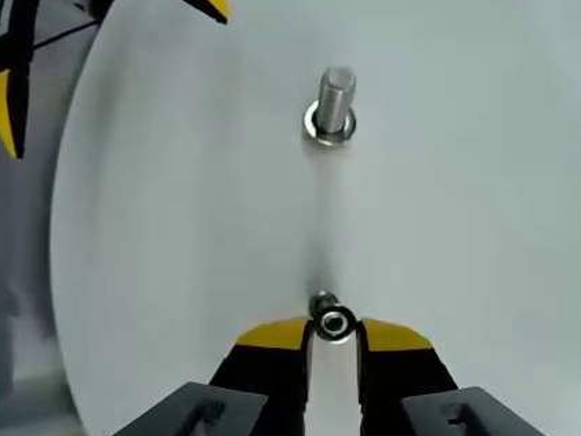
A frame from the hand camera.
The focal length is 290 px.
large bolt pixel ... (334, 104)
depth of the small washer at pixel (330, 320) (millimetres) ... 126
